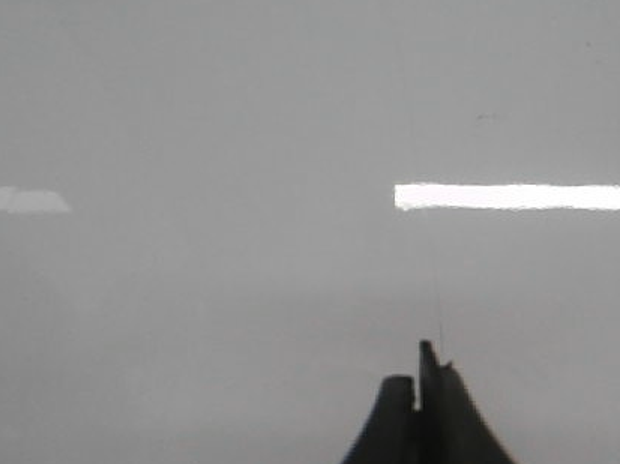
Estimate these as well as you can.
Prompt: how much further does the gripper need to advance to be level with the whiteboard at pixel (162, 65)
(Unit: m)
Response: 0.232

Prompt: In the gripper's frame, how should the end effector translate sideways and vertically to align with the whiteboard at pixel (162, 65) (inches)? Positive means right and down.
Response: [-4.5, -0.9]

